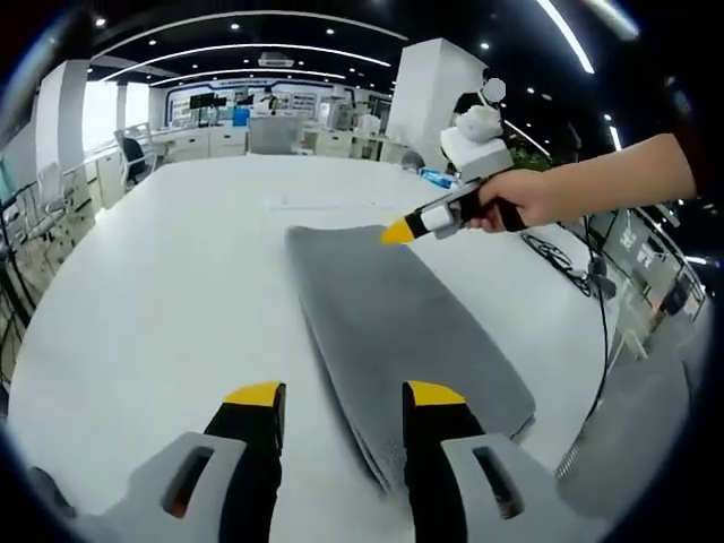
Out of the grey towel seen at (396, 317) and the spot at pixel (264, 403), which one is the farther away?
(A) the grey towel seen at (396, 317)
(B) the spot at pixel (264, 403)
(A)
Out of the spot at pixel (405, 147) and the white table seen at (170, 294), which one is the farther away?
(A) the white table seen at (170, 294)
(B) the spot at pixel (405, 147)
(B)
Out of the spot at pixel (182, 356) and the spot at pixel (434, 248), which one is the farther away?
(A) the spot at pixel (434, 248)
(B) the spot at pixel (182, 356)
(A)
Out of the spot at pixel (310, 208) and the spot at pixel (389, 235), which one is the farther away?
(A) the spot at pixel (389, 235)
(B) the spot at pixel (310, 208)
(B)
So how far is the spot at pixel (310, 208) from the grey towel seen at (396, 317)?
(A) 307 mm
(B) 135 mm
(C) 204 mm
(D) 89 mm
(A)
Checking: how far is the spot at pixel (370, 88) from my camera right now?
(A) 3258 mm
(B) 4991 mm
(B)
